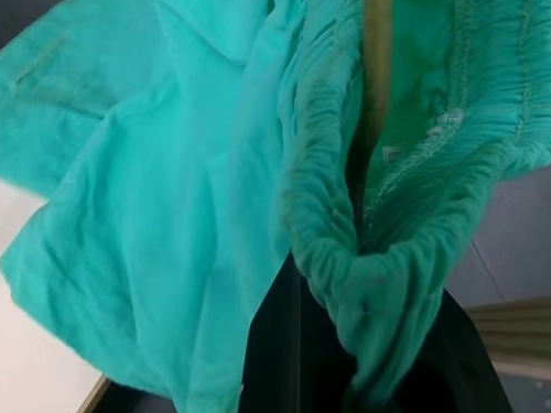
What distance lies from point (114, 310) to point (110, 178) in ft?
0.199

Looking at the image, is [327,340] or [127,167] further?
[127,167]

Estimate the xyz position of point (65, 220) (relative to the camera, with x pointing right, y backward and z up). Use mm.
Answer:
(-94, -201, -6)

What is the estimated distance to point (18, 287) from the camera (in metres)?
0.201

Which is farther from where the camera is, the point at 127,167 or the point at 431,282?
the point at 127,167

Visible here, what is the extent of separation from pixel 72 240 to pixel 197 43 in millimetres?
105

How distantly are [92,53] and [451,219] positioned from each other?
236 millimetres

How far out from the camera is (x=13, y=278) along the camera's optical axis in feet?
0.665

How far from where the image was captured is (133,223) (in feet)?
0.645

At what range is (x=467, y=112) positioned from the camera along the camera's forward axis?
0.333 feet

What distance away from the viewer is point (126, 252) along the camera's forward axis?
0.197 meters

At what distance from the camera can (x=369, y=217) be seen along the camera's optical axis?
7.8 cm

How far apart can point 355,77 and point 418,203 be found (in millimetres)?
24

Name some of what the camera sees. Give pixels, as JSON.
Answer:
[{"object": "wire hanger", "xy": [377, 23]}]

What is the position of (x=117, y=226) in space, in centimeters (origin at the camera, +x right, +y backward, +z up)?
(-7.2, -20.2, -0.9)

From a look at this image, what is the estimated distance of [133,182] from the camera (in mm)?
203

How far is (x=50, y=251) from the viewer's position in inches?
7.84

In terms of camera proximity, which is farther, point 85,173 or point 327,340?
point 85,173
